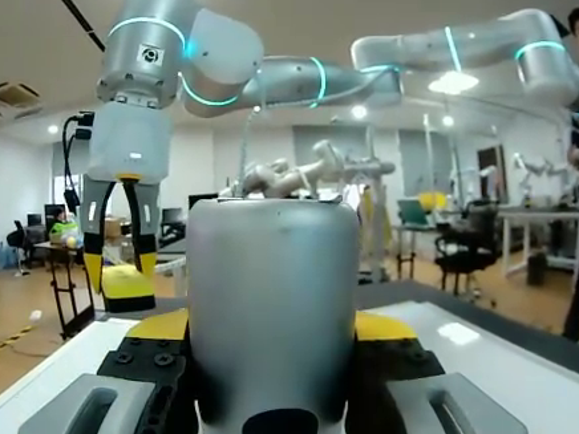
Is the distance from the camera to the spot at pixel (x=182, y=295) smaller than the distance from the camera to the spot at pixel (x=372, y=49)? True or false?
false
How far apart are the spot at pixel (x=237, y=309) and the spot at pixel (x=372, y=49) in real space, point to point?
0.59m
Distance from camera to the spot at pixel (x=230, y=165) minus distance to the spot at pixel (x=262, y=353): what is it?
4.57m
Compute the norm of the vector from the spot at pixel (x=472, y=185) to the spot at pixel (x=507, y=114).
1.60m
Of the spot at pixel (x=472, y=185) and the spot at pixel (x=237, y=309), which lies nearer to the camera?
the spot at pixel (x=237, y=309)
In this picture, how far from the camera is the spot at pixel (x=507, y=114)?
3.84m
need distance the spot at pixel (x=230, y=165) to the spot at pixel (x=262, y=353)
4.77m
